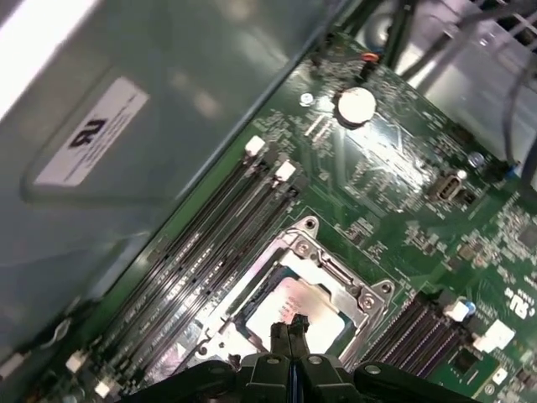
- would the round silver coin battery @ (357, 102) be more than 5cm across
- no
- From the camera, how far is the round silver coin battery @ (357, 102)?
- 18.1cm
